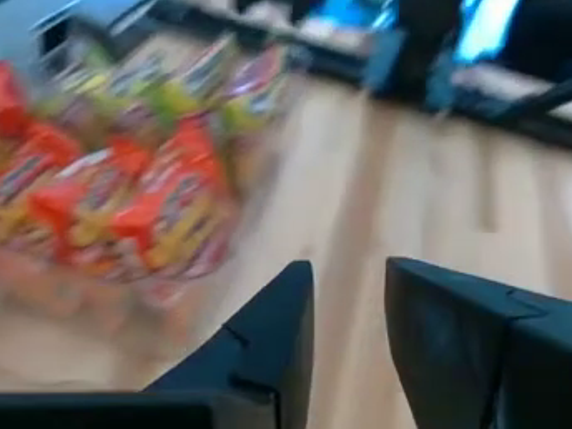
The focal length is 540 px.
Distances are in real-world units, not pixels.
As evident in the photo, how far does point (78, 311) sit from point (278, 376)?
1.267ft

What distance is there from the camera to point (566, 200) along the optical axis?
0.66 meters

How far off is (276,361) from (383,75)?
2.363 ft

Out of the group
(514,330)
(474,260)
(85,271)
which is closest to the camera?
(514,330)

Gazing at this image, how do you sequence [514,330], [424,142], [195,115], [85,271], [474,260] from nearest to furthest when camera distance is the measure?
[514,330] → [85,271] → [195,115] → [474,260] → [424,142]

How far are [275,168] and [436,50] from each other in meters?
0.29

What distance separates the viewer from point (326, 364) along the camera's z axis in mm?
426

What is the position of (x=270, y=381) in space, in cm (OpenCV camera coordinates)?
(-0.2, 1.9, 6.2)

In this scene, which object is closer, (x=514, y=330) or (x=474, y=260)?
(x=514, y=330)

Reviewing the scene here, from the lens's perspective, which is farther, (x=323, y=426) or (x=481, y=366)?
(x=323, y=426)

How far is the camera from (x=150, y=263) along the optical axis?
1.204ft

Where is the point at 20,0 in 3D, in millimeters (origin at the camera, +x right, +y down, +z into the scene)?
(-1179, -951, 2365)

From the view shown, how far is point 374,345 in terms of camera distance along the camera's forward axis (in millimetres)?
448

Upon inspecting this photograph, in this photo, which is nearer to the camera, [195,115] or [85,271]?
[85,271]

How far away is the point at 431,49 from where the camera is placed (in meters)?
0.70

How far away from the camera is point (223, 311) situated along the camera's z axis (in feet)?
1.47

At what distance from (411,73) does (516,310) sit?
27.61 inches

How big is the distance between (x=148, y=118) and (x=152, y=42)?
1.050ft

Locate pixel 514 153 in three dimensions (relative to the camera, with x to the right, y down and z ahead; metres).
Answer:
(0.309, -0.082, 0.717)

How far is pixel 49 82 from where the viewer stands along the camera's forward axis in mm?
559

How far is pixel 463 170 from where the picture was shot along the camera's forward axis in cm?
66.4

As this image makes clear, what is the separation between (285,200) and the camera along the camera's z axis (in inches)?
22.18

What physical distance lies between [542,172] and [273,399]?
2.380 ft
